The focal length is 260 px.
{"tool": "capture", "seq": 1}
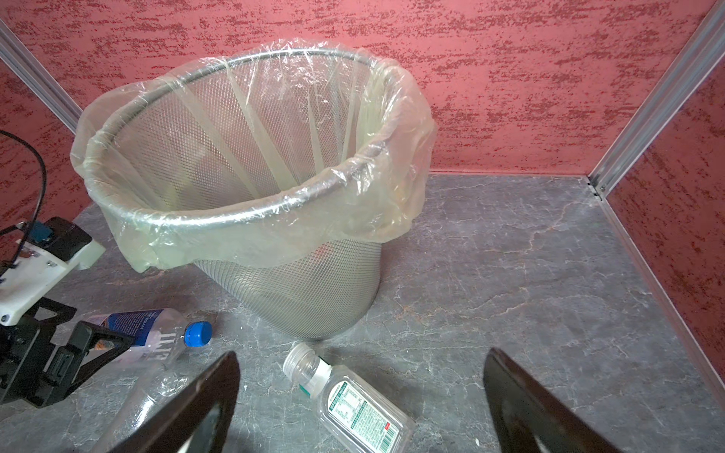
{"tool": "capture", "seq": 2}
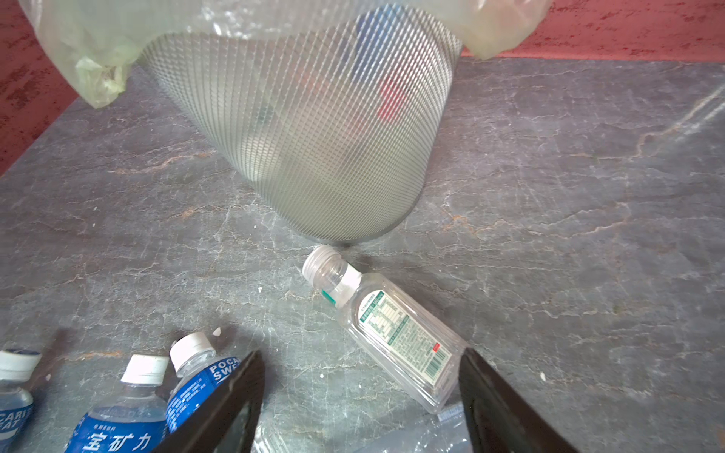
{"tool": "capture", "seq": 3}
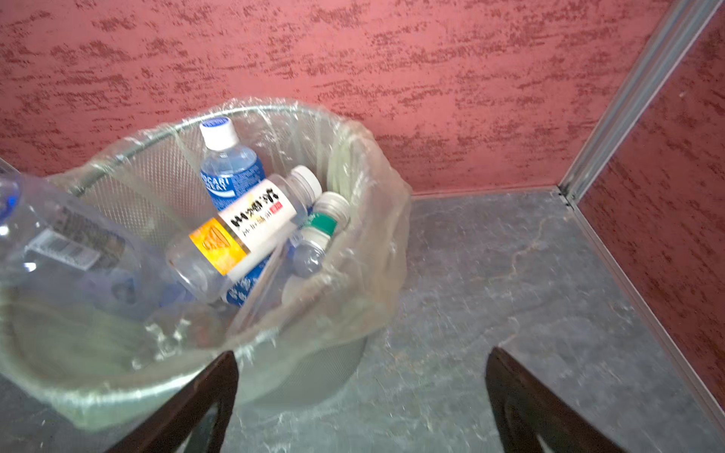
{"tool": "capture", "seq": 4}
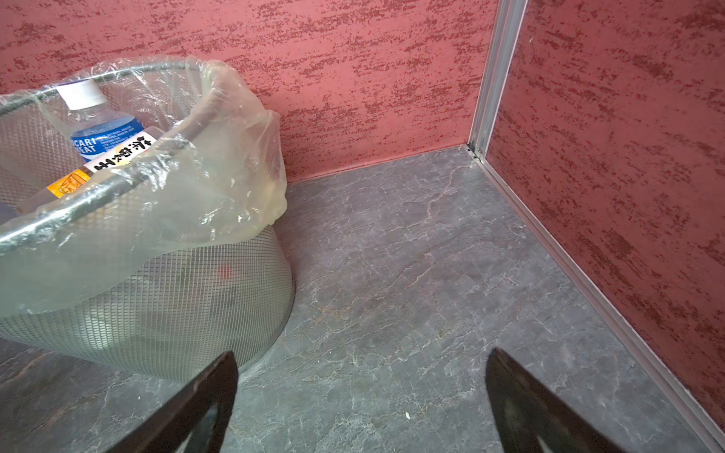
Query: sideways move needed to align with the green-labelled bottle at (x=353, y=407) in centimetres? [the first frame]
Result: Left by 0.3 cm
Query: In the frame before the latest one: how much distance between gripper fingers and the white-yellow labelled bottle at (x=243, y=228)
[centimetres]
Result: 17.5 cm
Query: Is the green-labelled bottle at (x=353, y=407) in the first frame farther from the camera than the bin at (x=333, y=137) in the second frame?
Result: Yep
